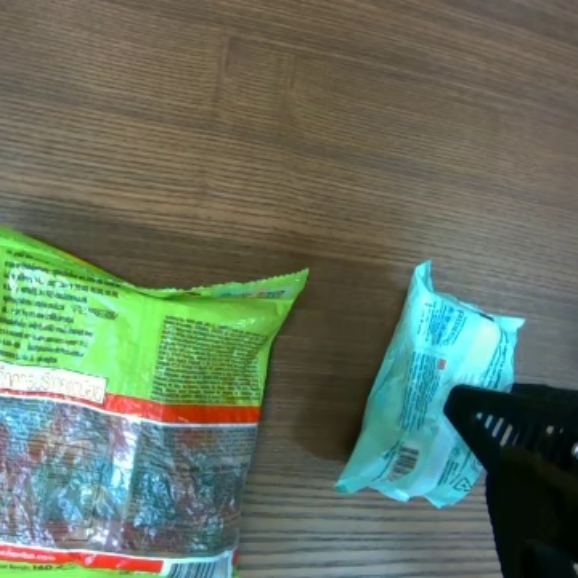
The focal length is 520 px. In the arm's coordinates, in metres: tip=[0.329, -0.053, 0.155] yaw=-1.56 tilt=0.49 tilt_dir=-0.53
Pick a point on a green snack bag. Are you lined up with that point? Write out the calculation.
Green snack bag: pixel (124, 371)
Where the gripper would land: (144, 355)
Gap right in the image ~ -0.009 m
Gap up in the image ~ -0.007 m
Image right, in the arm's axes = (cos(yaw), sin(yaw)) = (cos(-1.56), sin(-1.56)) = (0.011, -1.000)
Image up, in the arm's axes = (-sin(yaw), cos(yaw)) = (1.000, 0.011)
Move = gap right * image right + gap up * image up = -0.009 * (0.011, -1.000) + (-0.007) * (1.000, 0.011) = (-0.007, 0.009) m
New position = tip + move = (0.329, -0.053) + (-0.007, 0.009) = (0.322, -0.044) m
Distance to move = sqrt((-0.007)**2 + 0.009**2) = 0.011 m
Lined up (within 0.02 m)? 0.011 < 0.02, so yes
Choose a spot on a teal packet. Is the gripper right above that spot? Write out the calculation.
Teal packet: pixel (413, 459)
Where the gripper would land: (144, 355)
Gap right in the image ~ 0.130 m
Gap up in the image ~ -0.055 m
Image right, in the arm's axes = (cos(yaw), sin(yaw)) = (cos(-1.56), sin(-1.56)) = (0.011, -1.000)
Image up, in the arm's axes = (-sin(yaw), cos(yaw)) = (1.000, 0.011)
Move = gap right * image right + gap up * image up = 0.130 * (0.011, -1.000) + (-0.055) * (1.000, 0.011) = (-0.054, -0.131) m
New position = tip + move = (0.329, -0.053) + (-0.054, -0.131) = (0.275, -0.184) m
Distance to move = sqrt((-0.054)**2 + (-0.131)**2) = 0.142 m
Lined up (within 0.02 m)? 0.142 >= 0.02, so no
